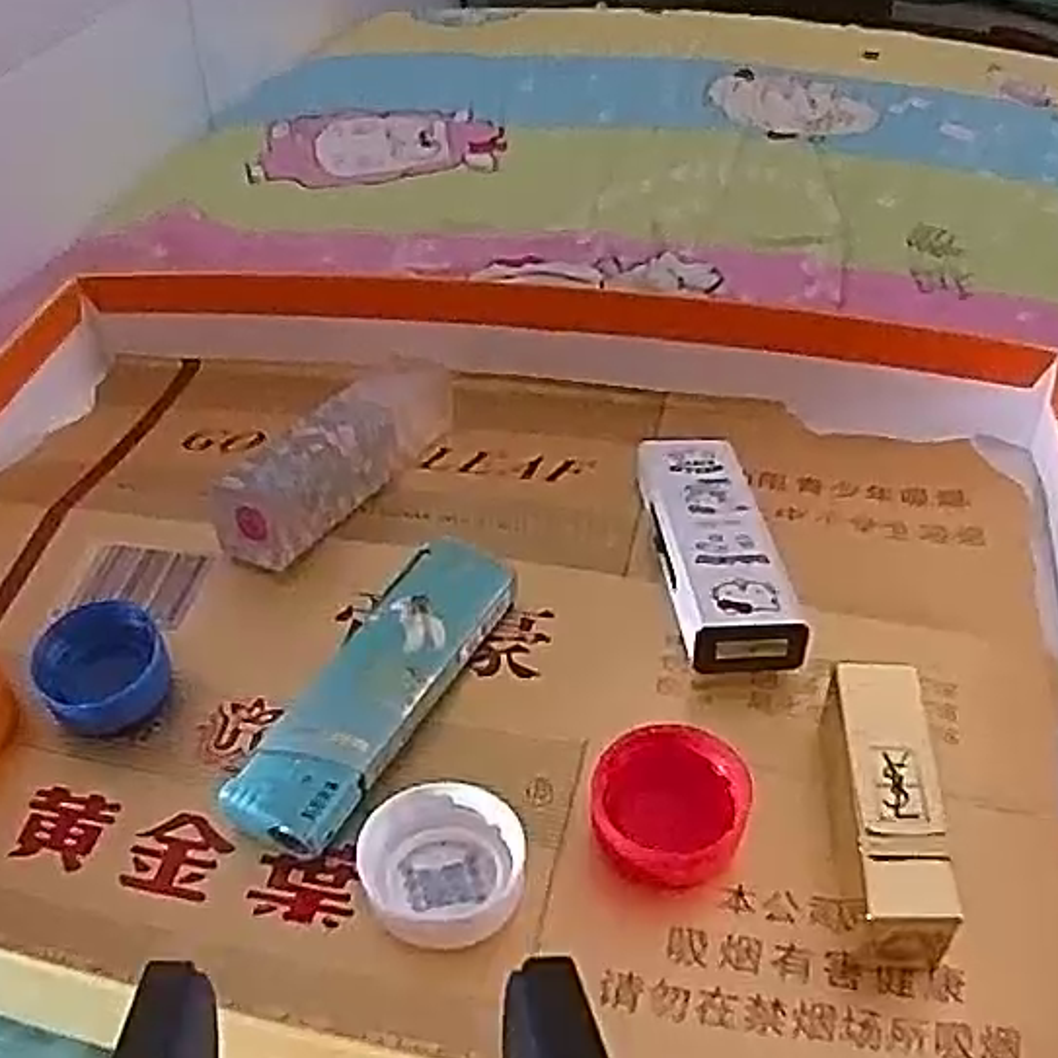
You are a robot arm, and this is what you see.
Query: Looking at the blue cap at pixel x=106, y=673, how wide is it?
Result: 31 millimeters
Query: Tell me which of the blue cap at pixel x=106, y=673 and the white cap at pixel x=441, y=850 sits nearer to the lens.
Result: the white cap
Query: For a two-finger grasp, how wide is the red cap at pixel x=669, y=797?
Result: 31 millimeters
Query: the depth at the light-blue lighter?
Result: 233 millimeters
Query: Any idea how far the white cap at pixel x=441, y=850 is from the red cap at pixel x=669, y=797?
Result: 46 millimeters
